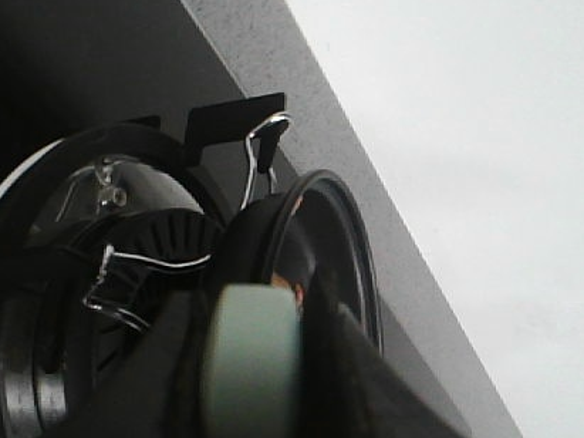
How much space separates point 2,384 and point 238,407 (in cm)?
14.6

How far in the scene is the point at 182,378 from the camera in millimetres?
94

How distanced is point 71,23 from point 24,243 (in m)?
0.10

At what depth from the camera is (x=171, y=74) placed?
335 mm

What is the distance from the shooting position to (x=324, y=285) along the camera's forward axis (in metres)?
0.13

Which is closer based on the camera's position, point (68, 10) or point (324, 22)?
point (68, 10)

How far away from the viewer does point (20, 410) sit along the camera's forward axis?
223mm

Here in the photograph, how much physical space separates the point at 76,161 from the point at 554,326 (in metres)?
0.64

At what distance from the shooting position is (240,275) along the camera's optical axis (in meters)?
0.19

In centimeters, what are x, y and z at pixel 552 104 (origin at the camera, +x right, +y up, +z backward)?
(18.1, 8.0, -49.3)

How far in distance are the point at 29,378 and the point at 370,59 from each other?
1.126 ft

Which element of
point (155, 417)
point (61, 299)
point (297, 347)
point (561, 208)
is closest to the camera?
point (155, 417)

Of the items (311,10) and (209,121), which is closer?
(209,121)

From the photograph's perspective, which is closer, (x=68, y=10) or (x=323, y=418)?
(x=323, y=418)

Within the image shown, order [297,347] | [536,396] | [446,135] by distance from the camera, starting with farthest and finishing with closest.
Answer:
[536,396], [446,135], [297,347]

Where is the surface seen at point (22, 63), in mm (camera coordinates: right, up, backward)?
(-99, 57, -250)

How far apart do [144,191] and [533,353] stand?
671mm

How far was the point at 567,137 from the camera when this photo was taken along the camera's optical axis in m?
0.52

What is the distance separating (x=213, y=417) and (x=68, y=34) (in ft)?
0.71

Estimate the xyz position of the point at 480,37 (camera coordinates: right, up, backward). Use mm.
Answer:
(123, 118, -456)

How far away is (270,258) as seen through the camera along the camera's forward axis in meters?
0.20

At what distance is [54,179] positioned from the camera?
0.24 meters

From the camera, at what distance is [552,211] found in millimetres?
596
